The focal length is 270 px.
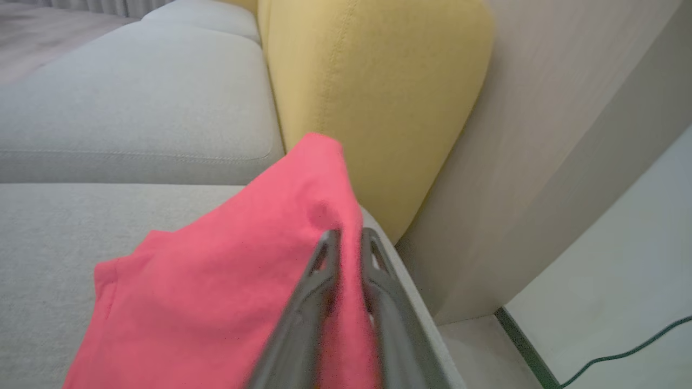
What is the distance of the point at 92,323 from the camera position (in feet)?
0.552

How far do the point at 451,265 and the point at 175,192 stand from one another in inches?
20.37

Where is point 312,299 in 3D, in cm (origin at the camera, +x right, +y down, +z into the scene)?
(-0.9, 2.2, 7.2)

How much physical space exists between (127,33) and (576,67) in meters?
1.223

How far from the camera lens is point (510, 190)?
1.422ft

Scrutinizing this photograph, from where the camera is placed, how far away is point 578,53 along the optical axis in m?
0.326

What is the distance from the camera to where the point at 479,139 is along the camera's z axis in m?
0.482

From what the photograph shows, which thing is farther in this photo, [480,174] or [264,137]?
[264,137]

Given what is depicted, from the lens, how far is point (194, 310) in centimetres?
13.3

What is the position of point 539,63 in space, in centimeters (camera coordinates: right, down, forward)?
(27.9, -22.1, 37.5)

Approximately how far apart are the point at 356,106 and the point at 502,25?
0.904 feet

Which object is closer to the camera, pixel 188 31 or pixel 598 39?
pixel 598 39

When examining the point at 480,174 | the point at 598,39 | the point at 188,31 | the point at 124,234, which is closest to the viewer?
the point at 124,234

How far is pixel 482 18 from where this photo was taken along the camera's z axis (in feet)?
1.271

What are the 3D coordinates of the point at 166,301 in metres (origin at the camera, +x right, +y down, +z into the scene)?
(-0.097, 0.046, 0.141)

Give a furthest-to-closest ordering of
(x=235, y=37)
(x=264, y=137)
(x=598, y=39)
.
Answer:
(x=235, y=37) > (x=264, y=137) > (x=598, y=39)

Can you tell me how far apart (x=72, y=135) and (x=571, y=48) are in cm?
74.7

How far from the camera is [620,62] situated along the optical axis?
0.937 ft

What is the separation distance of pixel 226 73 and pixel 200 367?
845 mm

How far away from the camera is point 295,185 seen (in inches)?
5.23

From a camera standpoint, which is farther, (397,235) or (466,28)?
(397,235)

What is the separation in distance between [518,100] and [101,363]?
55.3 cm

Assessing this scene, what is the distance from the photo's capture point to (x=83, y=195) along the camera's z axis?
29.9 cm
